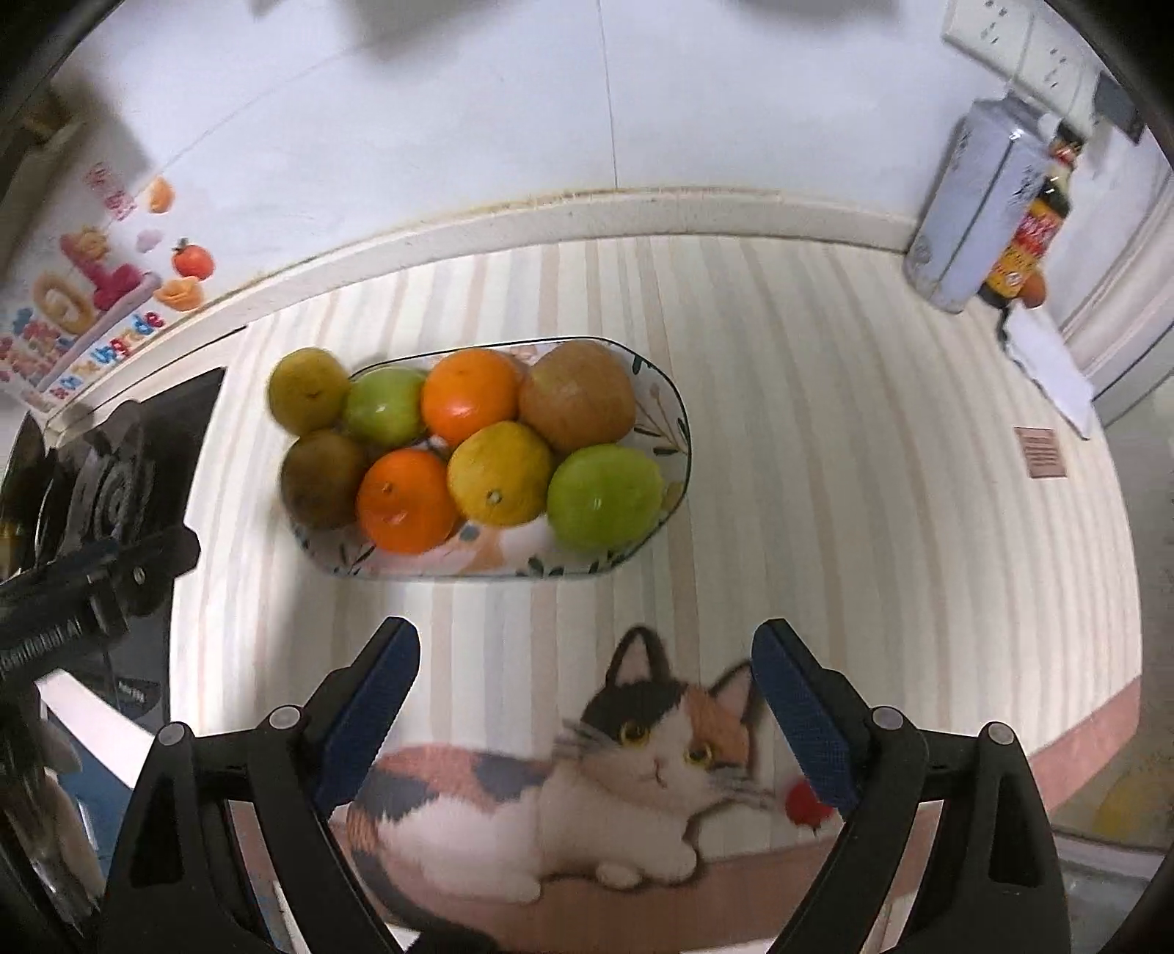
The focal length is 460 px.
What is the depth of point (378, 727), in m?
0.081
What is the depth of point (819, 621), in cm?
24.1
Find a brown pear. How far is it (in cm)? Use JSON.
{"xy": [578, 397], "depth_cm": 23.3}
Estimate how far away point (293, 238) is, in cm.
32.2
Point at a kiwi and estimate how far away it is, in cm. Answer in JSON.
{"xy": [321, 478], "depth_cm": 23.6}
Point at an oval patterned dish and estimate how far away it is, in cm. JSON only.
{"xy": [665, 419], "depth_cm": 27.1}
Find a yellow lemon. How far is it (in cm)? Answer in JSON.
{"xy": [501, 474], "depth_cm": 22.5}
